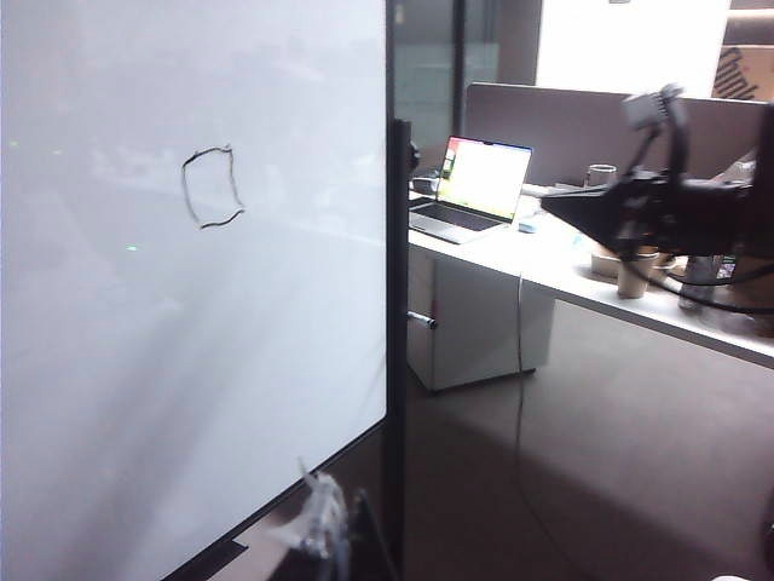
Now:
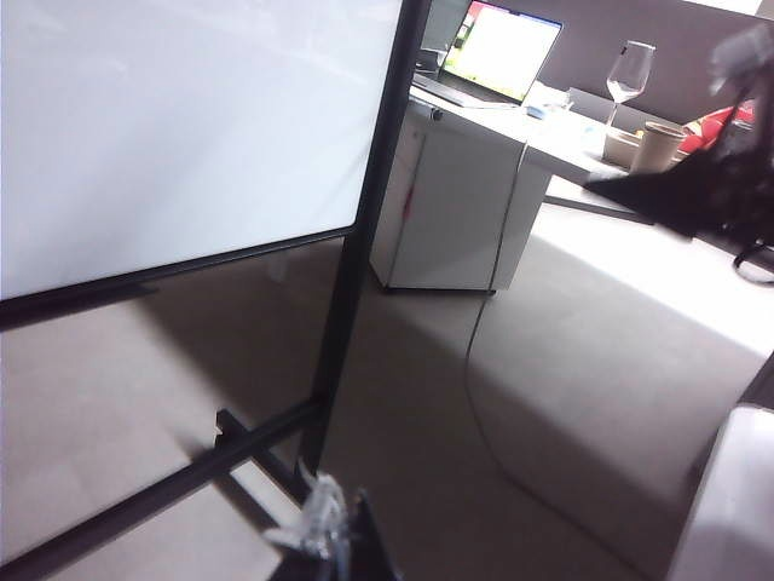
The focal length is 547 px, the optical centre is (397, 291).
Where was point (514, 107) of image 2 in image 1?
[506, 226]
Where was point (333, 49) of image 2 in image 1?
[339, 316]
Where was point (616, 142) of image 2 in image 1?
[600, 259]
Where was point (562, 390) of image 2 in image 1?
[619, 464]
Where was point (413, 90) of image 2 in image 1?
[413, 236]
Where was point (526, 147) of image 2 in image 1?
[521, 279]
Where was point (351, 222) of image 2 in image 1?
[384, 413]
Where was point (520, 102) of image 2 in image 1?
[511, 220]
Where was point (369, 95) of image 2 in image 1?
[374, 327]
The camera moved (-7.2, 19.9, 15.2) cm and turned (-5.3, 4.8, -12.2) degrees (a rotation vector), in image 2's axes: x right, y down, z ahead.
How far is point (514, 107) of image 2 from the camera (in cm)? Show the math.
In image 1: (506, 226)
Lens distortion: small
With the camera's turn undone = (506, 226) rotated by (5.3, -4.8, 12.2) degrees = (477, 195)
Parallax in y = 195 − 107 = 88 px
Pixels from centre = 195 − 291 = -96 px
Depth = (focal length × move down − pixels from centre × move ahead) ÷ parallax = (547 × 19.9 − (-96) × 15.2) ÷ 88 = (10885.3 − (-1459.2)) ÷ 88 = 12344.5 ÷ 88 = 140.3 cm
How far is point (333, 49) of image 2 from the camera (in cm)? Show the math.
In image 1: (339, 316)
Lens distortion: small
With the camera's turn undone = (339, 316) rotated by (5.3, -4.8, 12.2) degrees = (294, 248)
Parallax in y = 248 − 49 = 199 px
Pixels from centre = 248 − 291 = -43 px
Depth = (focal length × move down − pixels from centre × move ahead) ÷ parallax = (547 × 19.9 − (-43) × 15.2) ÷ 199 = (10885.3 − (-653.6)) ÷ 199 = 11538.9 ÷ 199 = 58.0 cm
